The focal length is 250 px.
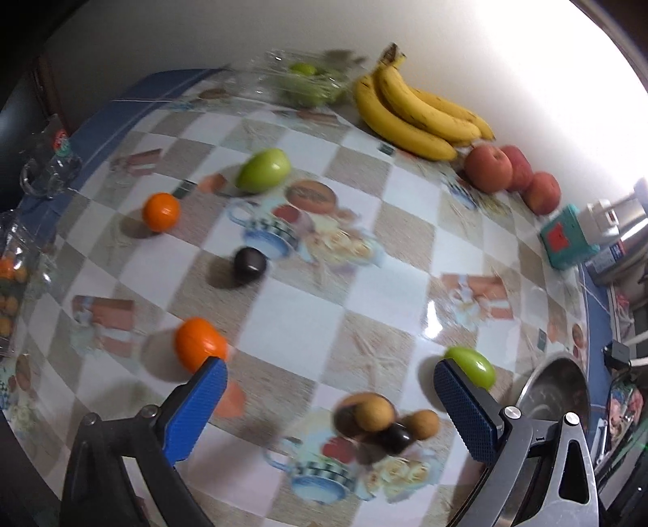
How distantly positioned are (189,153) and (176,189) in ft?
0.194

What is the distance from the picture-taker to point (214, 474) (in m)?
0.132

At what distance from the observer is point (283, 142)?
256 mm

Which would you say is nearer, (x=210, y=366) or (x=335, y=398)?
(x=210, y=366)

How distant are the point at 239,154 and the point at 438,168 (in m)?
0.257

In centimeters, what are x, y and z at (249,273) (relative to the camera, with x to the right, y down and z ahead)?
(-5.8, -0.9, 17.7)

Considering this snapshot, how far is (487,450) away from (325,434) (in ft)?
0.424

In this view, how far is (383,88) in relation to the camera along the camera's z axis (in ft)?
0.818

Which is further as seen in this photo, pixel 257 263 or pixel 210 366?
pixel 257 263

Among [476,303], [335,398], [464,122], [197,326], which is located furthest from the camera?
[464,122]

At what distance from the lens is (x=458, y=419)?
0.079 metres

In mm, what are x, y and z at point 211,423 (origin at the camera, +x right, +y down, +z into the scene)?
(-86, 101, 148)

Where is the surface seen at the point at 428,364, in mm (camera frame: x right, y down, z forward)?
(85, 67, 192)

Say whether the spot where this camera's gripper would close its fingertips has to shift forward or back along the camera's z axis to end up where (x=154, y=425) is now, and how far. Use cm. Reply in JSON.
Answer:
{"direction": "back", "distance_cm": 7.5}

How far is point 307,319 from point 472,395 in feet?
0.445

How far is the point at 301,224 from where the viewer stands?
21.9 cm

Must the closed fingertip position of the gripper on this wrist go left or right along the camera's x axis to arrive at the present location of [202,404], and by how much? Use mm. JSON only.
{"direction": "left", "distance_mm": 50}

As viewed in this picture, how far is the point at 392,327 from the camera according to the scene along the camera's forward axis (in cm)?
19.9

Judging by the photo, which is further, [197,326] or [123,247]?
[123,247]

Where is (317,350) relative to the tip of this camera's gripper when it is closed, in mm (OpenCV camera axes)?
(-8, 14, 52)

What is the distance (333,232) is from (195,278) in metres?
0.128

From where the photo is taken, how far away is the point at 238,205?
21.8 centimetres

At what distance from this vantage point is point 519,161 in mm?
271

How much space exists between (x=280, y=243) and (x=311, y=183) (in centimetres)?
7.8

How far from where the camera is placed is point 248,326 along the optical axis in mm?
181

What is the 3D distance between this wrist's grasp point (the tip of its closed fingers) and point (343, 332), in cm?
6.2

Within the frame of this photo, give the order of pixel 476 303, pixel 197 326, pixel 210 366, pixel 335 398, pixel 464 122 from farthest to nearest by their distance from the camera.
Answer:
pixel 464 122 → pixel 476 303 → pixel 335 398 → pixel 197 326 → pixel 210 366
